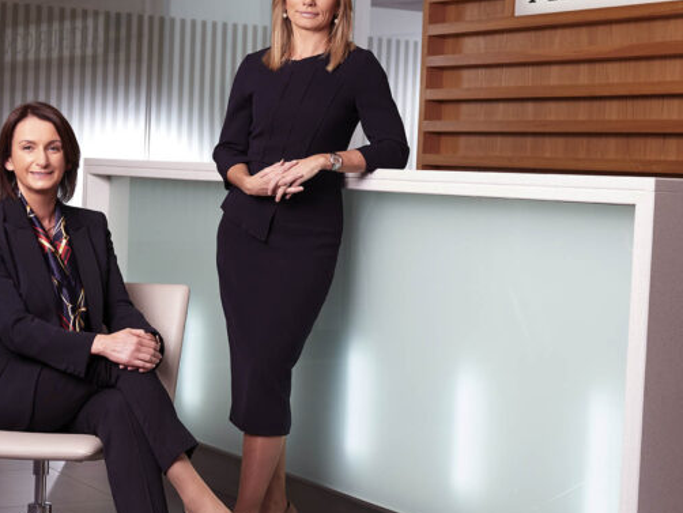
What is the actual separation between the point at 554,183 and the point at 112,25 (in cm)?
553

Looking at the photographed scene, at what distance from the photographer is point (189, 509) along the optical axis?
11.5 ft

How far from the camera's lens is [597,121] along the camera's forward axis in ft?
17.3

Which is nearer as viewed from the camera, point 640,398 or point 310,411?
point 640,398

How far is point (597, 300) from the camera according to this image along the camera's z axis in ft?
11.0

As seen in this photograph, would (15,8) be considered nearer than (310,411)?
No

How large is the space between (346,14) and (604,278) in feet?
3.99

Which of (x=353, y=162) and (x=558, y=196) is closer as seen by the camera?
(x=558, y=196)

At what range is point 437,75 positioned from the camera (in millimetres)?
6217

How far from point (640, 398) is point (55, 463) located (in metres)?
3.05

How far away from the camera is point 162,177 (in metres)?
5.01

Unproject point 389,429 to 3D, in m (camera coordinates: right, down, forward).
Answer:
(0.14, 0.50, 4.12)

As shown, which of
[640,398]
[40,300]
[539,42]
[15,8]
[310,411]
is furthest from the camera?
[15,8]

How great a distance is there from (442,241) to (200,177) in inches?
46.1

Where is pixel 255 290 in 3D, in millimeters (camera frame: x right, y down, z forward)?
(-247, 97, 4034)

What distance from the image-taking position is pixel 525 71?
5.72 m

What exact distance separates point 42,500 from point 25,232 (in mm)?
744

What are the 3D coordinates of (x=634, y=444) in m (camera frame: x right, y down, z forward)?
(0.65, 0.42, 3.13)

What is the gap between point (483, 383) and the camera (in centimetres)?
373

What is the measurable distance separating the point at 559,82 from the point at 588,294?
2.28m

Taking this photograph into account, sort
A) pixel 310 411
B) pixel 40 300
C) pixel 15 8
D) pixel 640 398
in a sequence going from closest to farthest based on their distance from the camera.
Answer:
pixel 640 398 < pixel 40 300 < pixel 310 411 < pixel 15 8

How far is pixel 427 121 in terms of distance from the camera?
6.19 meters

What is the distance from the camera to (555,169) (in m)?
5.54
